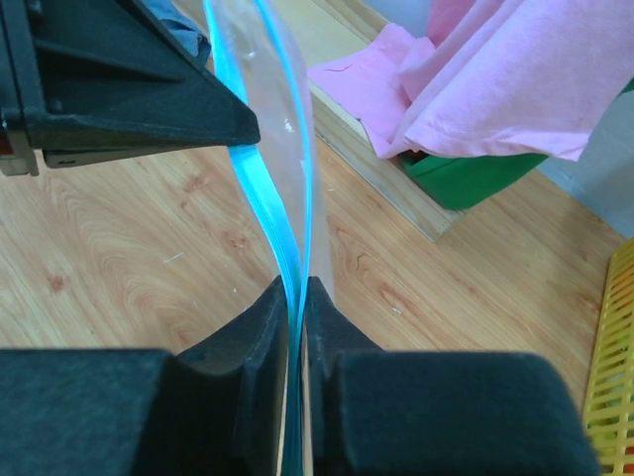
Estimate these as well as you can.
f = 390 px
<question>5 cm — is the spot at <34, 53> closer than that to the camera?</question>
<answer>No.</answer>
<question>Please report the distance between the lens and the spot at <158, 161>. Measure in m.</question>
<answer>Approx. 0.447 m.</answer>
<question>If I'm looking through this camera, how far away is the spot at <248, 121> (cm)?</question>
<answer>Approx. 15.7 cm.</answer>
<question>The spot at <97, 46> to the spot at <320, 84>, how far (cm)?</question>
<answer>Approx. 46.9 cm.</answer>
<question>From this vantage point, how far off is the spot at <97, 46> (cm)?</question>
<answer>Approx. 12.4 cm.</answer>
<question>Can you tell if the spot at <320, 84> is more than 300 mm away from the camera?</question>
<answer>Yes.</answer>
